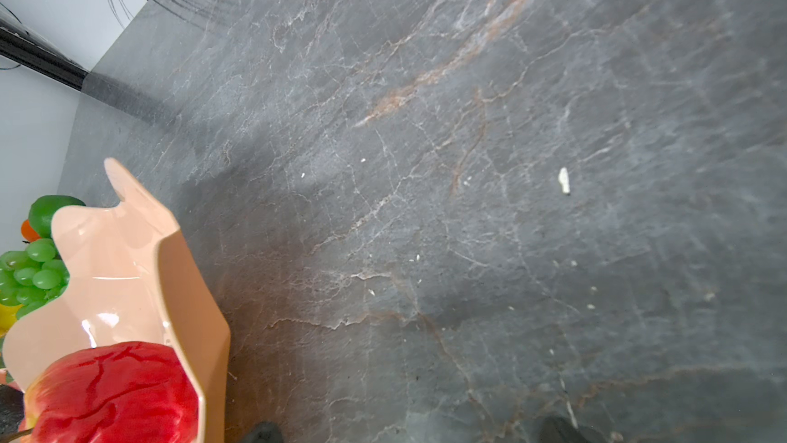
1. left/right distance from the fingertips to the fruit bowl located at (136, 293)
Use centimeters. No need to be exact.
20cm left
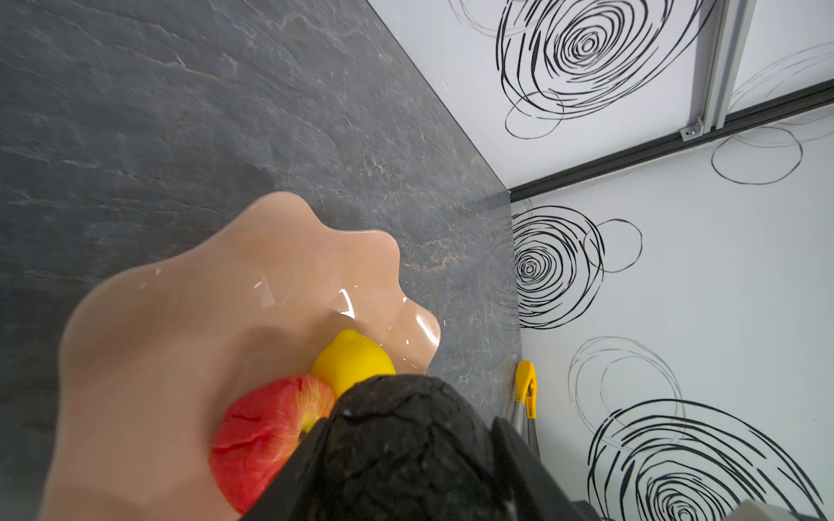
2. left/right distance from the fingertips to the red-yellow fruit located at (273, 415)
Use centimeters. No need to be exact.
7cm left
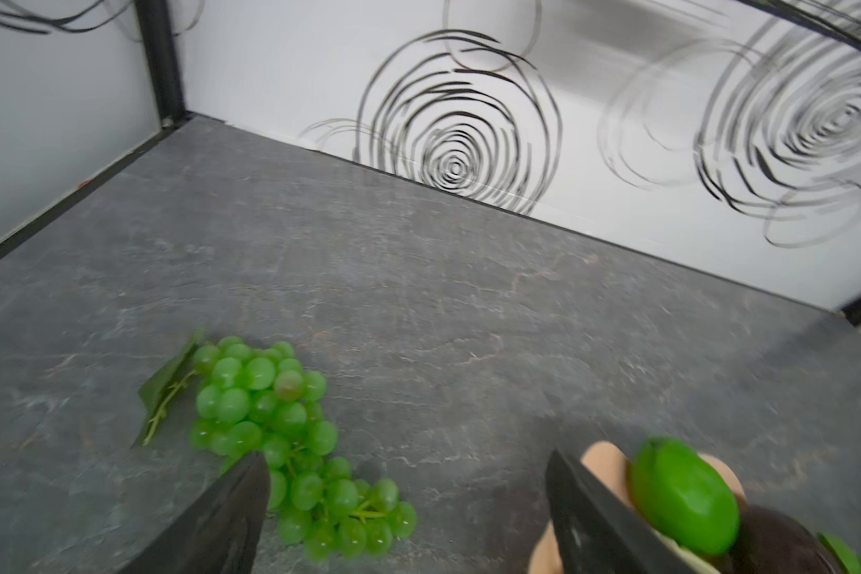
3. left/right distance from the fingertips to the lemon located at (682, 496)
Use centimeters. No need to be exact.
16cm right
